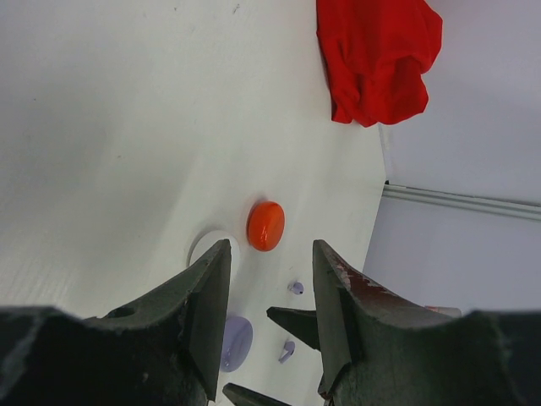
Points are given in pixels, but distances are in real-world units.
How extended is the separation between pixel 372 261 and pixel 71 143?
2.920 feet

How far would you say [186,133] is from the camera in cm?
21.8

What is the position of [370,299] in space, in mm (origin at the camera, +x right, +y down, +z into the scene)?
(24, 24, 82)

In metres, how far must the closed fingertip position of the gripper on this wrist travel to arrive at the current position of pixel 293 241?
0.27

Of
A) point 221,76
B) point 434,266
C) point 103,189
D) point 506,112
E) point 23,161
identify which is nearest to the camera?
point 23,161

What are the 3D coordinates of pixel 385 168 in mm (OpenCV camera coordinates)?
(307, -94, 919)

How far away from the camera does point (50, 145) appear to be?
5.67 inches

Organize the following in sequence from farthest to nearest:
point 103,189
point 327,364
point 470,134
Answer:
point 470,134 → point 103,189 → point 327,364

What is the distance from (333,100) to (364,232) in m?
0.44

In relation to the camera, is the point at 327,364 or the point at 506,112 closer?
the point at 327,364

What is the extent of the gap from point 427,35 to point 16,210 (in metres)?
0.46

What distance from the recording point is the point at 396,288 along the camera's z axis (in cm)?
88.8

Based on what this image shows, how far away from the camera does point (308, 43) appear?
0.36 m

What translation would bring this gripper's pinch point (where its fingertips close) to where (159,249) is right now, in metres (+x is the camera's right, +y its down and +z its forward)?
(-0.073, 0.012, 0.065)

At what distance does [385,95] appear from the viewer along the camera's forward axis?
0.47 meters

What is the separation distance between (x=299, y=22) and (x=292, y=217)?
0.21 meters

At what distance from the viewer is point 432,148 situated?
749 millimetres

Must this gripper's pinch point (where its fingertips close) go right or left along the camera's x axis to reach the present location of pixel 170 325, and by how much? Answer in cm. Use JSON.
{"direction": "left", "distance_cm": 1.7}

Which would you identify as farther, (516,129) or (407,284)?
(407,284)

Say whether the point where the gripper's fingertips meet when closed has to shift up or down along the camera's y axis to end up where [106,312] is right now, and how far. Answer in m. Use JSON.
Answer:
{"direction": "down", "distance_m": 0.043}

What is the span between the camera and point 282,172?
14.05 inches

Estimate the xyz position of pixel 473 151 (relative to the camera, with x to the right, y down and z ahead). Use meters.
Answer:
(0.428, -0.109, 0.706)

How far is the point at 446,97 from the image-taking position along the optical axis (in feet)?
1.93

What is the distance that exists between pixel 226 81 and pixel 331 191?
315mm

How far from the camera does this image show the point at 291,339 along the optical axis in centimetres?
47.3

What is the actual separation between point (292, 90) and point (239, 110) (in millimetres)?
100

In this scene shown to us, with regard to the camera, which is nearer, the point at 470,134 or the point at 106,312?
the point at 106,312
